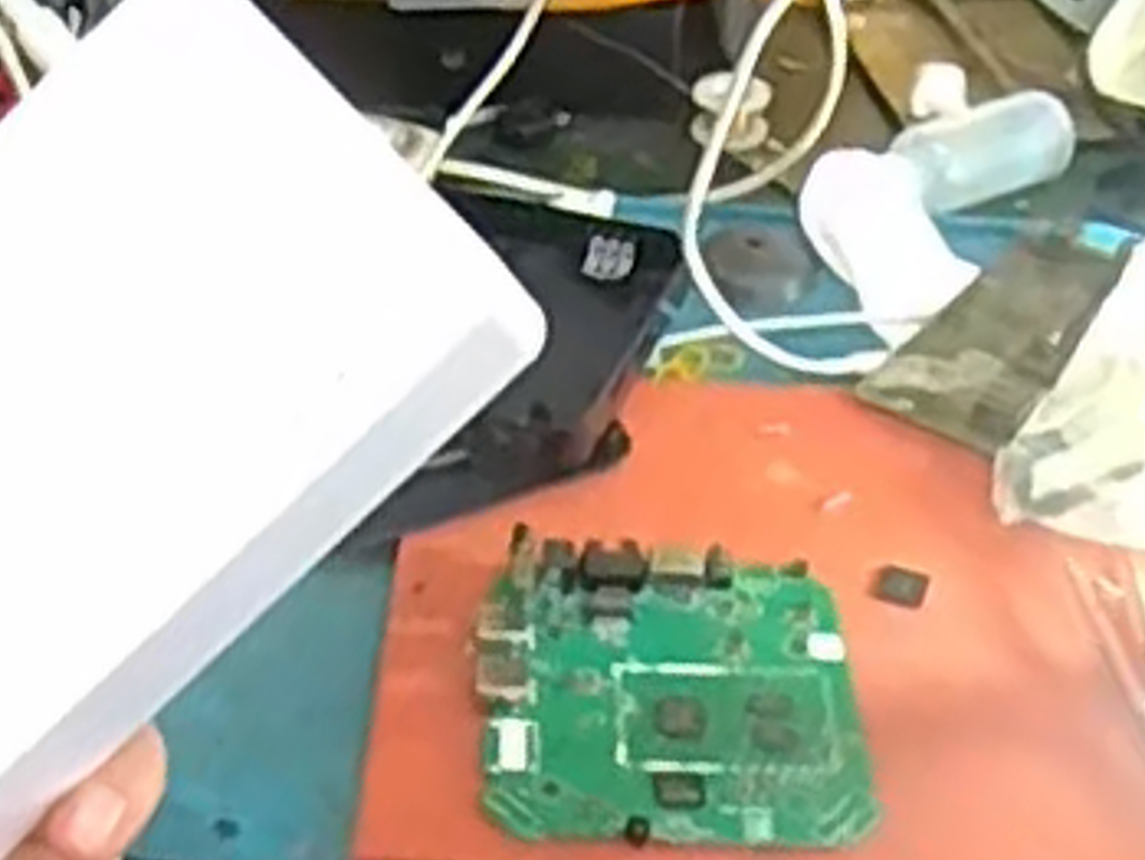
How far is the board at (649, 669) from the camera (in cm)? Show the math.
Edges: (474, 692), (856, 695)
Actual span: about 10.4 cm
Apparent span = sqrt((856 - 474)^2 + (695 - 692)^2) = 382 px
Focal length: about 1850 px
Depth = focal length * actual span / apparent span = 1850 * 10.4 / 382 = 50.4 cm
